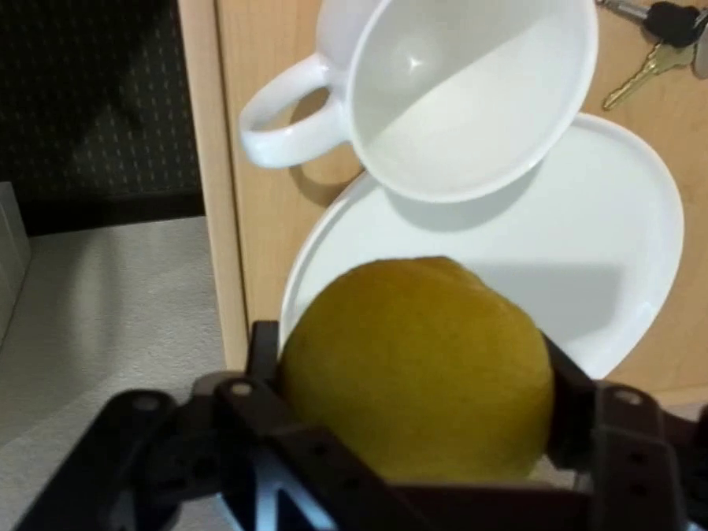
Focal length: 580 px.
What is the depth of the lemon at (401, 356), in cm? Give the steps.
True size ~ 6.2 cm
Edges: (318, 296), (539, 455)
Size in pixels = sqrt((539 - 318)**2 + (455 - 296)**2) = 272 px
Distance from the camera = focal length * true size / size in pixels = 580 * 6.2 / 272 = 13.2 cm
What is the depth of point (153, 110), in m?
1.03
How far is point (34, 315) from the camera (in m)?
0.81
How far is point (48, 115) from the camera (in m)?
1.00
